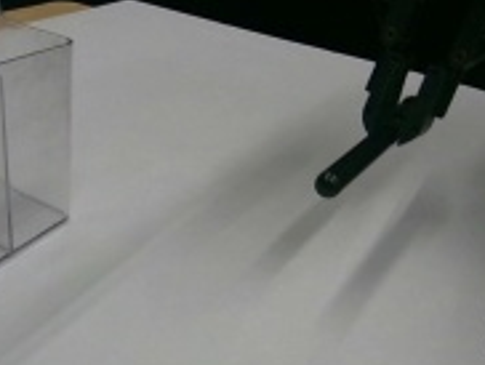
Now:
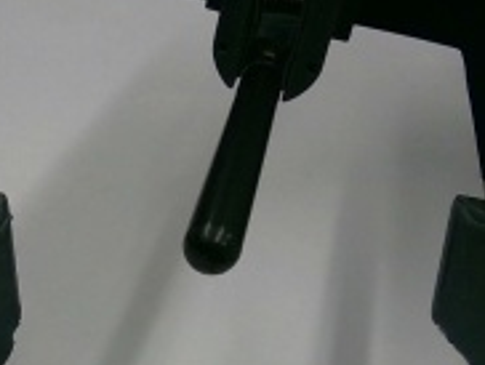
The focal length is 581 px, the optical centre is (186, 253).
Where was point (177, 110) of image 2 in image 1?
[327, 134]
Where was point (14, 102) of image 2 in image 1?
[193, 109]
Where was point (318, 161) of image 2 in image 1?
[451, 188]
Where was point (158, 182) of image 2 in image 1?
[308, 180]
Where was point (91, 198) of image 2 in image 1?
[252, 182]
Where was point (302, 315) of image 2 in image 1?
[425, 291]
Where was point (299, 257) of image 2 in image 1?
[427, 251]
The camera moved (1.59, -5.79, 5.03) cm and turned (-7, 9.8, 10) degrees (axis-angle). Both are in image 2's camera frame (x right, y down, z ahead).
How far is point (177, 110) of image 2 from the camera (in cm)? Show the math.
Match in image 1: (327, 134)
Lens distortion: small
With the camera's turn undone = (327, 134) rotated by (7, -9.8, -10) degrees = (199, 47)
Parallax in y = 47 - 110 = -63 px
Pixels from centre = 47 - 253 = -206 px
Depth = (focal length * move down - pixels from centre * move ahead) / parallax = (581 * (-5.79) - (-206) * 5.03) / (-63) = (-3363.99 - (-1036.18)) / (-63) = -2327.81 / (-63) = 36.9 cm
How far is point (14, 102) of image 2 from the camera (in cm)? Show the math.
Match in image 1: (193, 109)
Lens distortion: small
With the camera's turn undone = (193, 109) rotated by (7, -9.8, -10) degrees = (58, 38)
Parallax in y = 38 - 102 = -64 px
Pixels from centre = 38 - 253 = -215 px
Depth = (focal length * move down - pixels from centre * move ahead) / parallax = (581 * (-5.79) - (-215) * 5.03) / (-64) = (-3363.99 - (-1081.45)) / (-64) = -2282.54 / (-64) = 35.7 cm
